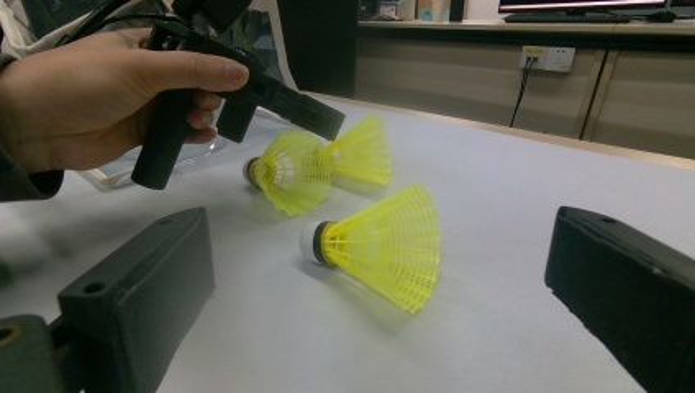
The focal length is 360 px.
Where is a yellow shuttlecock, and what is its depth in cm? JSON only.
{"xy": [348, 239], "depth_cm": 19.8}
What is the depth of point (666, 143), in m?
1.204
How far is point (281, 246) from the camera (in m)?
0.242
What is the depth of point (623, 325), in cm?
7.2
